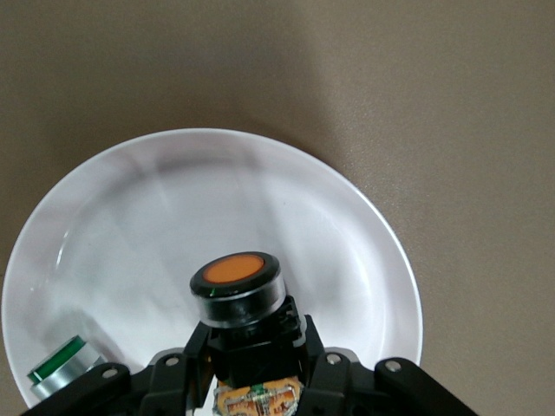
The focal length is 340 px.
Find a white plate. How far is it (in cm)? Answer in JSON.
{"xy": [107, 255], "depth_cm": 15.8}
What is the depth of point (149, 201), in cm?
15.3
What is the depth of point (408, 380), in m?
0.101
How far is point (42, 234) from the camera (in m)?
0.144
